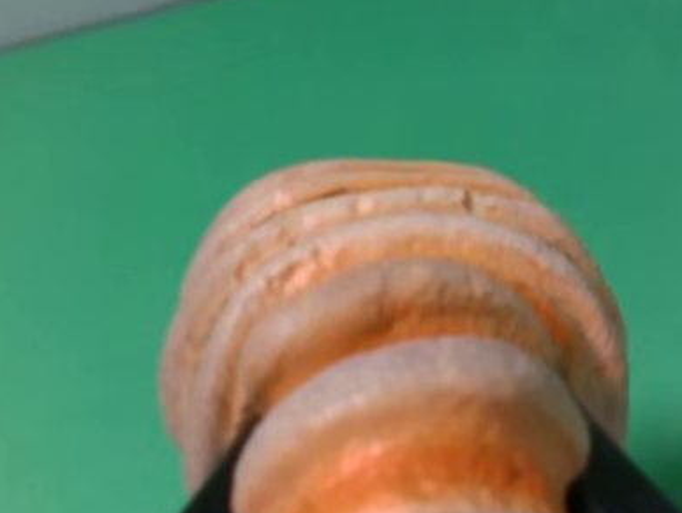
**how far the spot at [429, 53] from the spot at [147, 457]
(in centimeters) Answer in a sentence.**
The actual distance between the spot at [429, 53] and the spot at [147, 457] is close to 15.8 centimetres.

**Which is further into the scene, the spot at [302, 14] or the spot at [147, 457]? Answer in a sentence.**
Of the spot at [302, 14] and the spot at [147, 457], the one farther from the camera is the spot at [302, 14].

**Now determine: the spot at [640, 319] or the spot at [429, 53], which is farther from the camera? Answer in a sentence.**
Between the spot at [429, 53] and the spot at [640, 319], the one that lies farther from the camera is the spot at [429, 53].

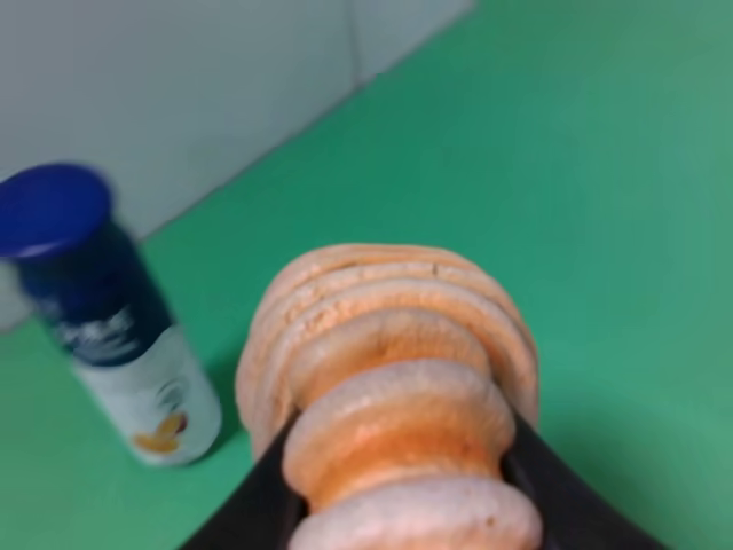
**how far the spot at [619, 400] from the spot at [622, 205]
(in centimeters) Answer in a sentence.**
The actual distance between the spot at [619, 400] and the spot at [622, 205] is close to 10.8 centimetres.

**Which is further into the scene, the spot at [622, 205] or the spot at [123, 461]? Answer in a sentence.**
Of the spot at [622, 205] and the spot at [123, 461], the one farther from the camera is the spot at [622, 205].

